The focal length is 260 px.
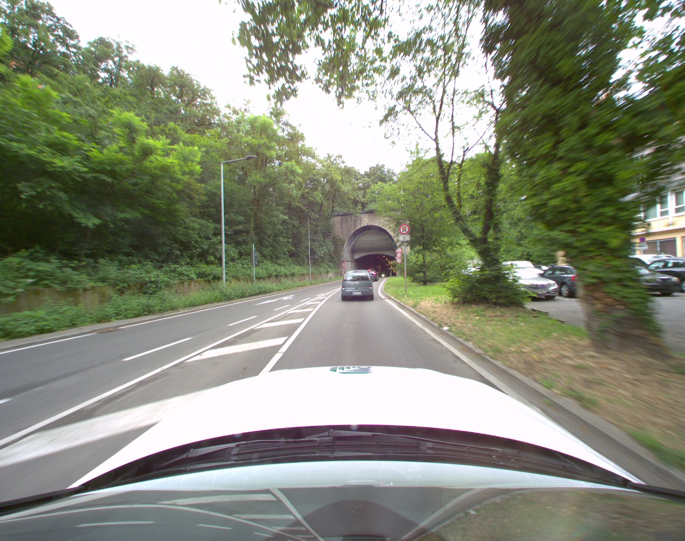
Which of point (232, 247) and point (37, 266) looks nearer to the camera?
point (37, 266)

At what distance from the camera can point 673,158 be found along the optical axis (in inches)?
114

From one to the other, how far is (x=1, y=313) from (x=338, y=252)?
151ft

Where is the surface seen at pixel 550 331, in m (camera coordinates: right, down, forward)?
(3.88, 1.18, 4.90)

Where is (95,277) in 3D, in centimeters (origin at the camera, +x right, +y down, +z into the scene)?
(-963, 33, 981)

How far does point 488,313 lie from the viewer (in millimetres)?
6837

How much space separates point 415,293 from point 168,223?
1364 cm

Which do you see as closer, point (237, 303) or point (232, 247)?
point (237, 303)

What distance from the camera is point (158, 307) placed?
10.3 meters

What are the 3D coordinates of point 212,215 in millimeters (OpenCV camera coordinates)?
(-10062, -3954, 19114)

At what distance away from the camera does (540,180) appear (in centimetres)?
339

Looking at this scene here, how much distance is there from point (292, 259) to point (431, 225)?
18.4 m

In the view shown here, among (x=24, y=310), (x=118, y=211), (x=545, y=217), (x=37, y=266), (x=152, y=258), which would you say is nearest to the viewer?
(x=545, y=217)

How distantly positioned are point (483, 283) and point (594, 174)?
554 centimetres

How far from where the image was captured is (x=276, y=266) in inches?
916

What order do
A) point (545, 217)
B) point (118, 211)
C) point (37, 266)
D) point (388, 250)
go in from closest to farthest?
1. point (545, 217)
2. point (37, 266)
3. point (118, 211)
4. point (388, 250)

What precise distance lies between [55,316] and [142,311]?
2.21 m

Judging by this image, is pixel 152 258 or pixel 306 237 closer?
pixel 152 258

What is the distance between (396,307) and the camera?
34.4 feet

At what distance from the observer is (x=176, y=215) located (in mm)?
13075

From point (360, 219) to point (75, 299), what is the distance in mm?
45182

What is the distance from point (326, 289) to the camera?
878 inches

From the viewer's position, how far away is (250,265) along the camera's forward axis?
19.8 metres
